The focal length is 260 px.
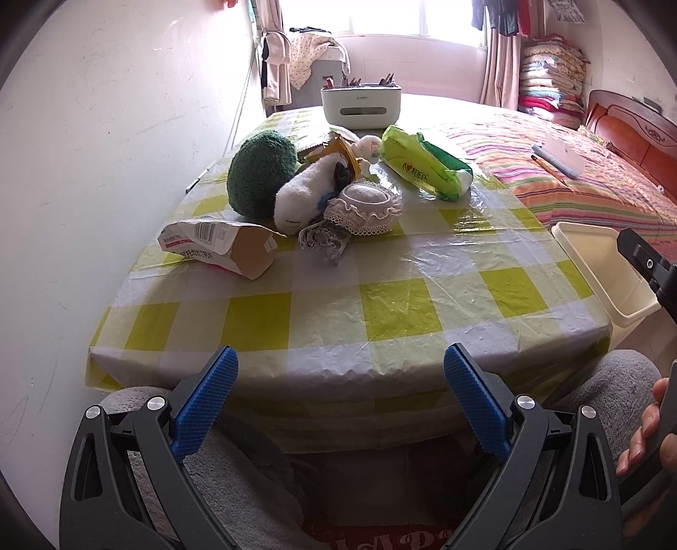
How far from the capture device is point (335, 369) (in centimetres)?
16.6

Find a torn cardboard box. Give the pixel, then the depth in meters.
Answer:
[220, 248], 0.176 meters

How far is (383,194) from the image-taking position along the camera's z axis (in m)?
0.25

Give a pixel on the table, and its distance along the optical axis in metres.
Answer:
[381,305], 0.202 metres

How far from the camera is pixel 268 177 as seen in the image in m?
0.25

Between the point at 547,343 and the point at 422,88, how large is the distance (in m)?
2.96

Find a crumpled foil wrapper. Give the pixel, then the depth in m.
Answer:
(324,241), 0.243 m

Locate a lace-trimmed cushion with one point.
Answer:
(366, 207)

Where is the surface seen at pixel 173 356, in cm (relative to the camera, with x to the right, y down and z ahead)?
(-13.6, 6.4, 17.5)

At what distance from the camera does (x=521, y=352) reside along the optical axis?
0.16 m

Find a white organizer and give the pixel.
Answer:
(361, 106)

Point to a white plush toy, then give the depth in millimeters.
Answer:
[301, 197], 229 millimeters

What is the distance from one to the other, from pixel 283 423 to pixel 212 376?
143 mm

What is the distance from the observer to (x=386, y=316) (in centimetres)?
19.3

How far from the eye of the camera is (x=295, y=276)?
23.1 centimetres

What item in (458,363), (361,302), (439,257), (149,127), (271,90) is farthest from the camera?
(271,90)

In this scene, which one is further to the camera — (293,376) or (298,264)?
(298,264)

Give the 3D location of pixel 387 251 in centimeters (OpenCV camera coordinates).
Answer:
(4.5, -2.5, 24.6)

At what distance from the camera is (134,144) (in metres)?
0.43

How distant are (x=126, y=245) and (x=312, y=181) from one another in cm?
52.1

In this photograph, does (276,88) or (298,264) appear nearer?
(298,264)

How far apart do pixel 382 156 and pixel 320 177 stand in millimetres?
132

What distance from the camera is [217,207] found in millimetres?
347
